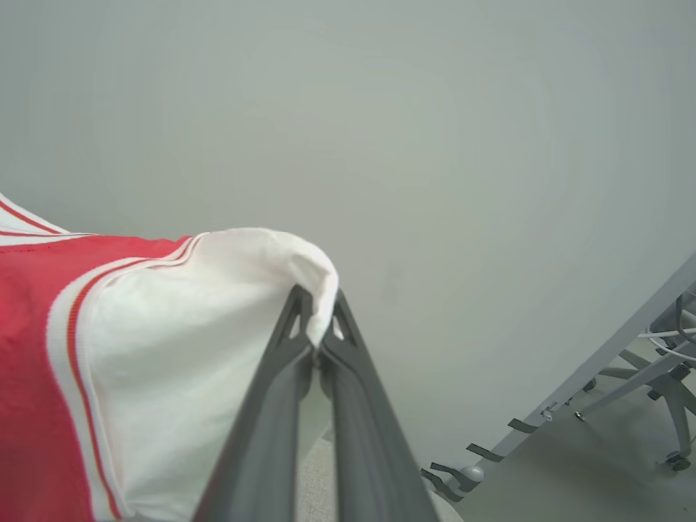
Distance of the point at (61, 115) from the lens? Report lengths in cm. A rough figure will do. 51 centimetres.
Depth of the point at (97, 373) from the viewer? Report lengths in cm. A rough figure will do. 12 centimetres.
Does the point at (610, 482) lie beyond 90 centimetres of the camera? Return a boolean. True
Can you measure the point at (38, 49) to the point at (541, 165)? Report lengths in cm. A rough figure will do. 72 centimetres.
